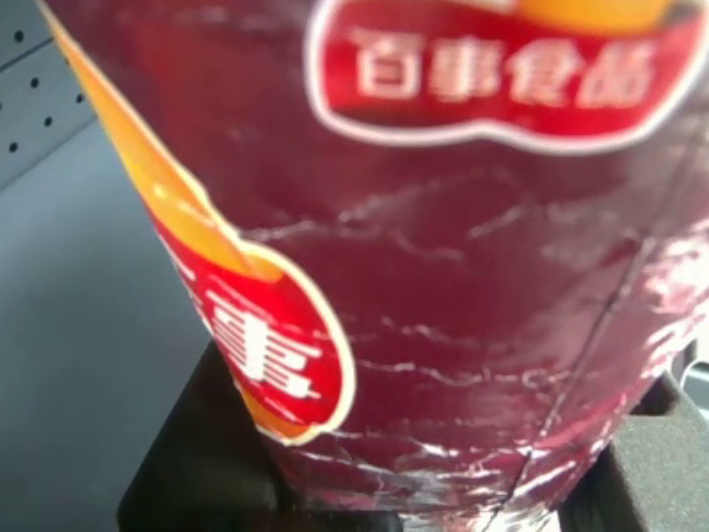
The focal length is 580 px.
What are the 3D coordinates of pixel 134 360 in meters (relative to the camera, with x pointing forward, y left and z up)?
(0.249, 0.094, -0.040)

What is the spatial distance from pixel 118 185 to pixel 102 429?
0.464ft

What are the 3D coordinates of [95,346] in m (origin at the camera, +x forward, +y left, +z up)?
(0.252, 0.112, -0.034)

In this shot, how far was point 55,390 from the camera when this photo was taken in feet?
0.780

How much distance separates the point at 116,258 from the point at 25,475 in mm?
106

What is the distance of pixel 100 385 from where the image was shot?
24.0cm

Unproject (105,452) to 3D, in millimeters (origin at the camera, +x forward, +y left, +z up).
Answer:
(222, 94, -71)

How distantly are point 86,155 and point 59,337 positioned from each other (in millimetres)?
119

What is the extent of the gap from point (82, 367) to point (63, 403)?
17 millimetres

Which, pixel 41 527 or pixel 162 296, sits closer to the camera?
pixel 41 527

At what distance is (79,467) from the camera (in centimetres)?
21.8

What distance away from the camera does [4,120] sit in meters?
0.291

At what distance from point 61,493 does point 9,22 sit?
0.214m

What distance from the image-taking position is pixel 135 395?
9.39 inches

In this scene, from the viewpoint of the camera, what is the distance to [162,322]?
10.31 inches

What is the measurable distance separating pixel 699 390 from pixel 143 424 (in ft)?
1.291

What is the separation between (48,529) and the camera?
0.667 feet

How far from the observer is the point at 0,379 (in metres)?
0.239

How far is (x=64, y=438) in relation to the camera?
0.737 ft

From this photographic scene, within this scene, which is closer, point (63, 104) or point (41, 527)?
point (41, 527)
